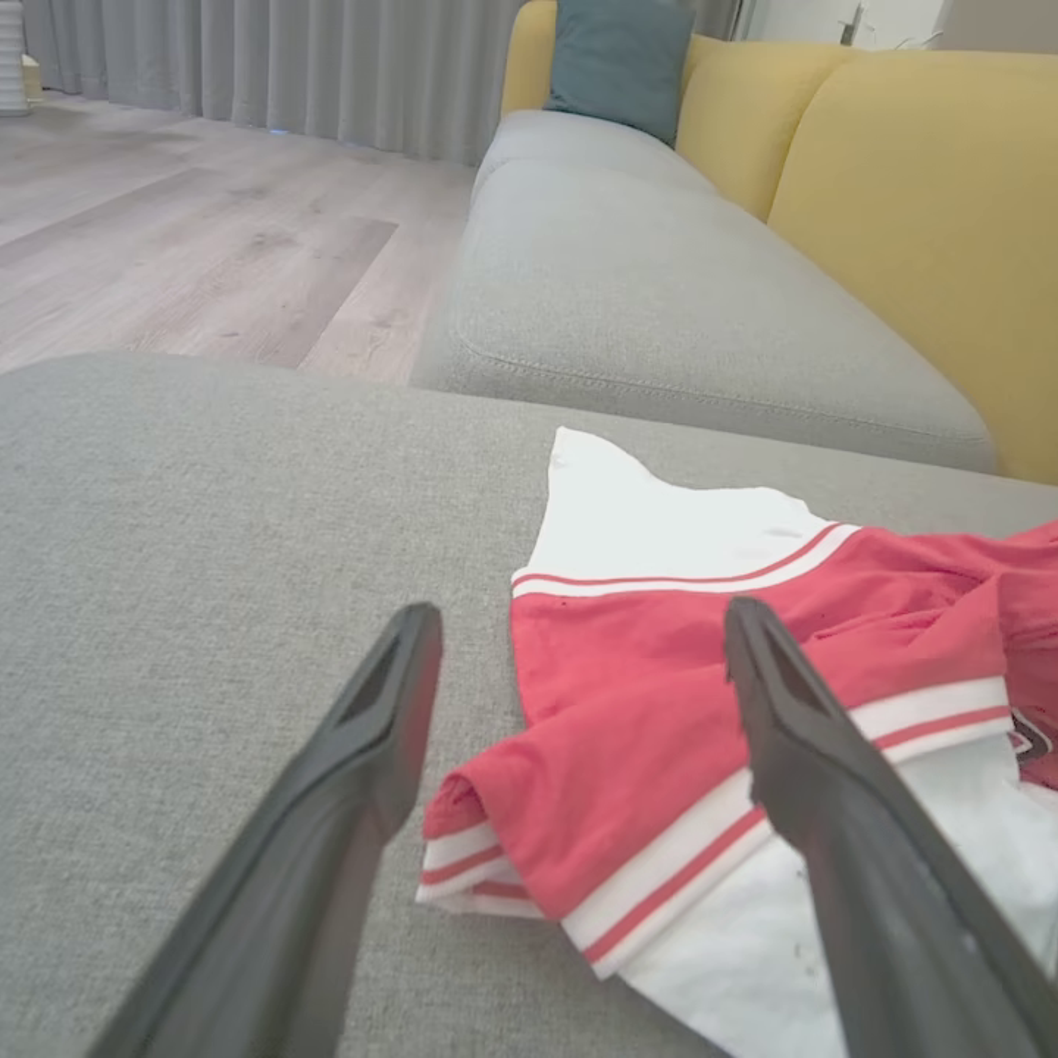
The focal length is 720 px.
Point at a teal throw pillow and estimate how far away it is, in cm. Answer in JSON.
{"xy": [620, 38], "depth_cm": 229.9}
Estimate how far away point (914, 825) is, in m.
0.067
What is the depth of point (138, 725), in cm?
20.5
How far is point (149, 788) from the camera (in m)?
0.191
